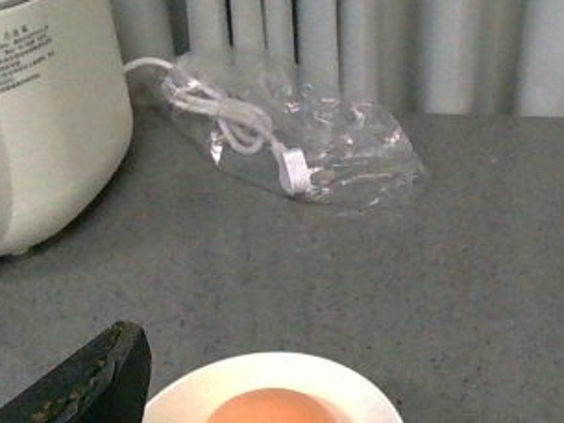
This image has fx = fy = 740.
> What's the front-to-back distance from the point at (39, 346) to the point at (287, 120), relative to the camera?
About 15.0 centimetres.
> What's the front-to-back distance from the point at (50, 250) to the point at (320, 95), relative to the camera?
About 10.5 centimetres.
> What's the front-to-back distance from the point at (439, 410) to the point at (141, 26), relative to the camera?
About 27.4 centimetres.
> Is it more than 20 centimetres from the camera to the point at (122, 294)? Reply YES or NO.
YES.
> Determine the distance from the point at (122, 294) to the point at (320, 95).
About 24.4 centimetres.
